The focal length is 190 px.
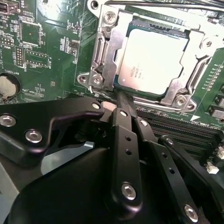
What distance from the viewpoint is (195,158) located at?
7.38 inches

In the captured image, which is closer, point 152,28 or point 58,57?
point 152,28

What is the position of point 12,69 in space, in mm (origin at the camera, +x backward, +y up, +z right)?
(-159, 37, -87)

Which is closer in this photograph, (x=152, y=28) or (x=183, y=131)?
(x=152, y=28)

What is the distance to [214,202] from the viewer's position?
3.25 inches

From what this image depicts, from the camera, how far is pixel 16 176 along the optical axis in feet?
0.207

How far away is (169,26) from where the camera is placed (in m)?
0.126

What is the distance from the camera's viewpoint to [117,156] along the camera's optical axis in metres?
0.076

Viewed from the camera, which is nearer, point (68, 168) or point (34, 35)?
point (68, 168)

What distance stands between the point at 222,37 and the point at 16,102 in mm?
182

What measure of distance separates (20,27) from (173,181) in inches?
5.84

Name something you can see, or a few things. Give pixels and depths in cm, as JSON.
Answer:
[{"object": "cpu", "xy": [152, 58], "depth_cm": 13.4}]

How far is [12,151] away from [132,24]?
0.108 m

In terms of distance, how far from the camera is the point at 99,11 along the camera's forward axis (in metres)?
0.127

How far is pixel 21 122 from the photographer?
72 mm

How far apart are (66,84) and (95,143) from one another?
0.240 ft

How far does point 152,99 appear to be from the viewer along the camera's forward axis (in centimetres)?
15.5

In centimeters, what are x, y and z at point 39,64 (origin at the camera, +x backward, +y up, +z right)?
(-15.4, 4.0, -6.1)
